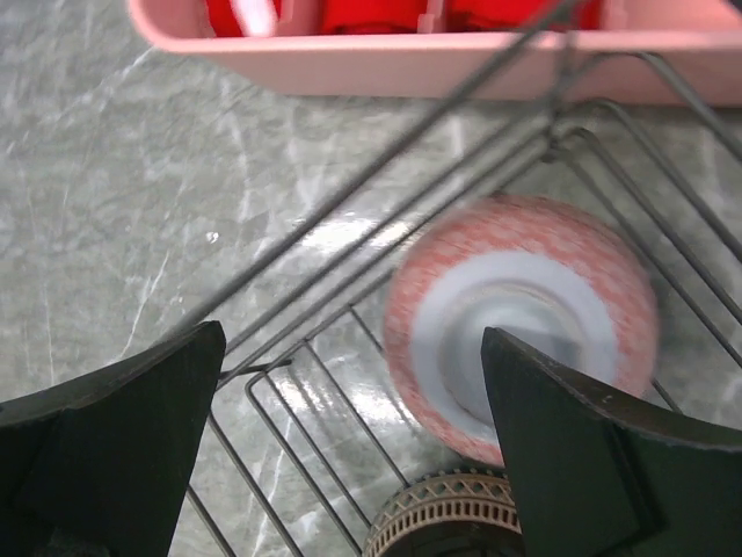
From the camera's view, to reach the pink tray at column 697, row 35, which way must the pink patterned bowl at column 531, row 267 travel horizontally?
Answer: right
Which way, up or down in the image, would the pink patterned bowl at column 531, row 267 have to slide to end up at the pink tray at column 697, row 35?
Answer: up
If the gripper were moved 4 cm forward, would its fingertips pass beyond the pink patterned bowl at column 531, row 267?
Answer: yes
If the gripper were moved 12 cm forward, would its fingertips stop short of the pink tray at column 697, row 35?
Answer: no
